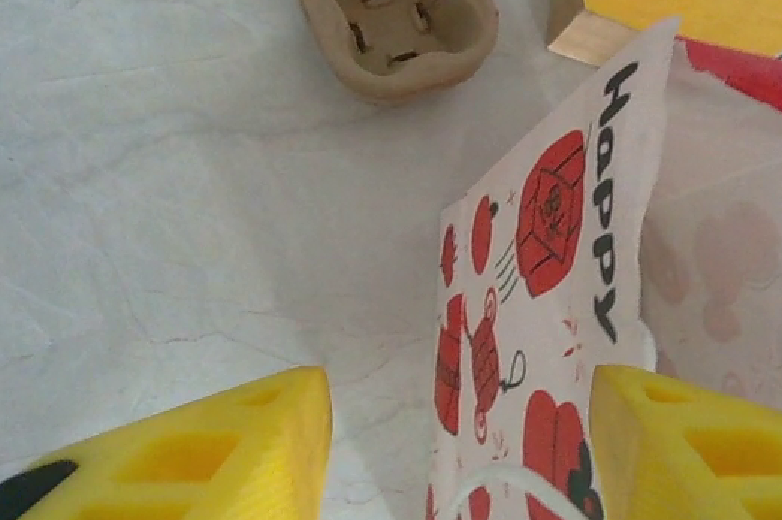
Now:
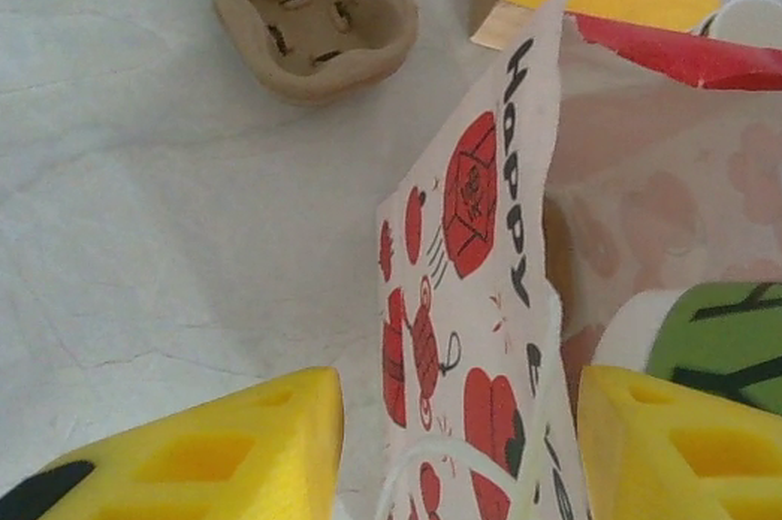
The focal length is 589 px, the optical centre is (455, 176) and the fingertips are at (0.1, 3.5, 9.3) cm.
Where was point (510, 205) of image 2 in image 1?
[599, 233]
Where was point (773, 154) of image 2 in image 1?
out of view
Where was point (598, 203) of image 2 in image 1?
[671, 227]
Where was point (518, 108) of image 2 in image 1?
[617, 134]
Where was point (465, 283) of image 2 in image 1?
[537, 302]
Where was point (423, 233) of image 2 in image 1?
[493, 245]
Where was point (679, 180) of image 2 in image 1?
[764, 211]
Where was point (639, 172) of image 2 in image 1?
[719, 200]
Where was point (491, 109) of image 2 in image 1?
[580, 129]
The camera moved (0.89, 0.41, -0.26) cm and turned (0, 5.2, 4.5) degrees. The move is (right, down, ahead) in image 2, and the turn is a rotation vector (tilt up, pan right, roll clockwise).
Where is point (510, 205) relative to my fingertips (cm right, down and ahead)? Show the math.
Match in image 1: (599, 233)
Lens distortion: small
Without the rotation = (599, 233) rotated by (0, -5.2, -4.5) degrees = (547, 223)
Disparity in x = 547 − 510 = 37 px
Pixels from centre = 547 − 455 = 92 px
Depth = (focal length × move right − pixels from centre × move ahead) / disparity = (589 × 0.89 − 92 × (-0.26)) / 37 = (524.21 − (-23.92)) / 37 = 548.13 / 37 = 14.8 cm
Right of the camera = (x − centre x) × depth / focal length = (510 − 455) × 14.8 / 589 = 1.4 cm
Down from the camera = (y − centre y) × depth / focal length = (205 − 176) × 14.8 / 589 = 0.7 cm
From the fingertips = (right, down, depth) − fingertips = (1.4, 0.7, 14.8) − (0.1, 3.5, 9.3) = (1.3, -2.8, 5.5) cm
Between the fingers? no
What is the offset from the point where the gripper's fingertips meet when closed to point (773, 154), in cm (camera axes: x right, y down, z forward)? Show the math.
Match in image 1: out of view, so can't triangulate
Depth ≈ 21.3 cm
Right of the camera = (x − centre x) × depth / focal length = (773 − 455) × 21.3 / 589 = 11.5 cm
Down from the camera = (y − centre y) × depth / focal length = (154 − 176) × 21.3 / 589 = -0.8 cm
From the fingertips = (right, down, depth) − fingertips = (11.5, -0.8, 21.3) − (0.1, 3.5, 9.3) = (11.4, -4.3, 12.0) cm
Between the fingers? no
